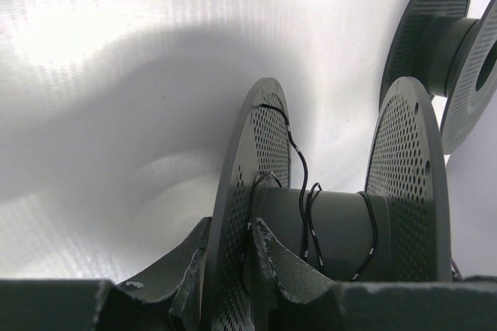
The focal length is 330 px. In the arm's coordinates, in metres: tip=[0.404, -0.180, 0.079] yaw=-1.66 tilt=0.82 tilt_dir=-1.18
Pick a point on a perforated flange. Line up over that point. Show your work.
Perforated flange: pixel (258, 153)
Going straight down, the gripper lands at: (153, 181)
Error right in the picture ≈ 0.034 m
Error up in the picture ≈ 0.022 m
Picture right, in the arm's axes = (cos(yaw), sin(yaw)) = (cos(-1.66), sin(-1.66)) = (-0.089, -0.996)
Picture up, in the arm's axes = (-sin(yaw), cos(yaw)) = (0.996, -0.089)
Move = error right × picture right + error up × picture up = 0.034 × (-0.089, -0.996) + 0.022 × (0.996, -0.089) = (0.019, -0.036) m
New position = tip + move = (0.404, -0.180) + (0.019, -0.036) = (0.423, -0.216) m
Distance to move = √(0.019² + (-0.036)²) = 0.041 m
Lined up already (within 0.02 m)? 0.041 ≥ 0.02, so no
